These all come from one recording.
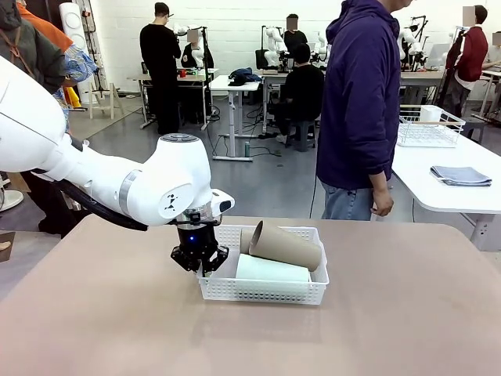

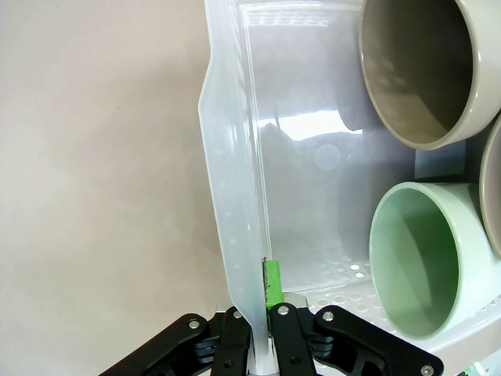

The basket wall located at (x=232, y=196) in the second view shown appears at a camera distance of 9 centimeters.
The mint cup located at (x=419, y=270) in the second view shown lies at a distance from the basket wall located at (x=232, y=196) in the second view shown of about 14 centimeters.
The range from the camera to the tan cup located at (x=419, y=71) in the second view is 14 centimeters.
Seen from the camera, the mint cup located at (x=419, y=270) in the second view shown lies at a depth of 16 centimeters.
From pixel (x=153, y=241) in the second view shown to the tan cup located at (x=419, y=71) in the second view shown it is 20 centimeters.
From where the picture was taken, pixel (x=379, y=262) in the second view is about 17 centimeters away.
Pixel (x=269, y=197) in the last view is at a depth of 17 centimeters.
